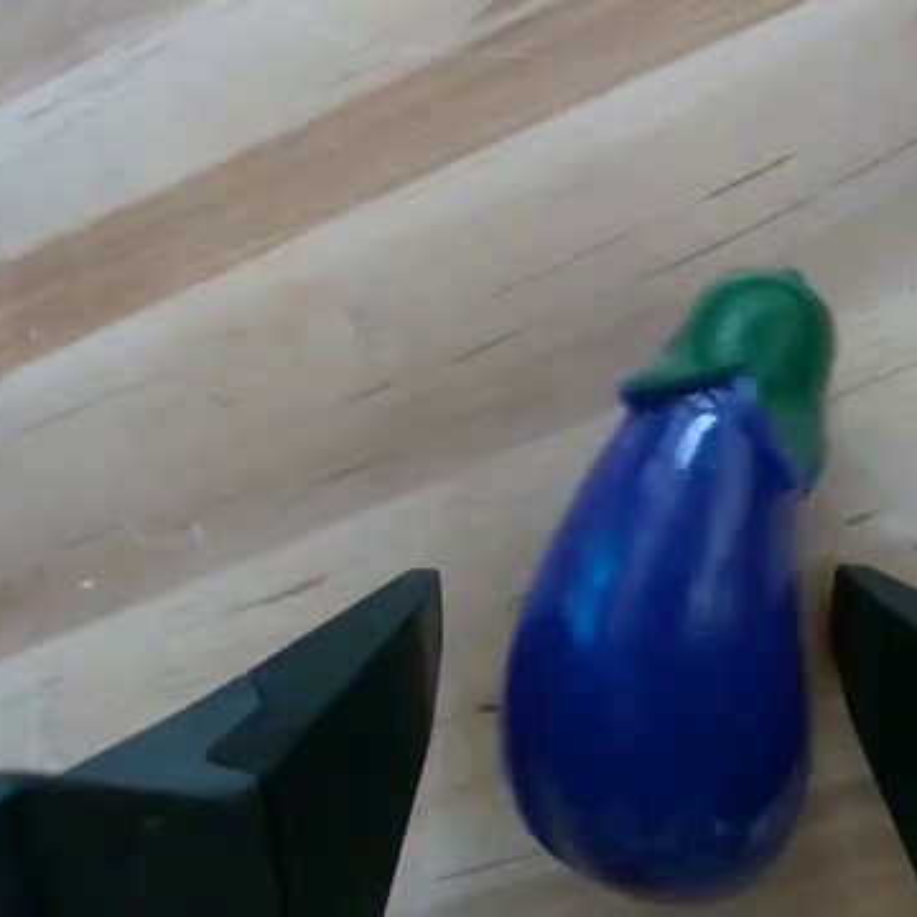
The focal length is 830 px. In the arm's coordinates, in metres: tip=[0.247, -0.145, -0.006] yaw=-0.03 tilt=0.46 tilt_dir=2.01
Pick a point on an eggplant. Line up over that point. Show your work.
Eggplant: pixel (668, 648)
Going straight down, the gripper lands at: (646, 602)
Error right in the image ≈ 0.005 m
Error up in the image ≈ -0.002 m
Image right, in the arm's axes = (cos(yaw), sin(yaw)) = (cos(-0.03), sin(-0.03)) = (1.000, -0.030)
Image up, in the arm's axes = (-sin(yaw), cos(yaw)) = (0.030, 1.000)
Move = error right × image right + error up × image up = 0.005 × (1.000, -0.030) + (-0.002) × (0.030, 1.000) = (0.005, -0.002) m
New position = tip + move = (0.247, -0.145) + (0.005, -0.002) = (0.252, -0.147) m
Length of the move = √(0.005² + (-0.002)²) = 0.005 m
Lined up before the move (within 0.02 m)? 0.005 < 0.02, so yes
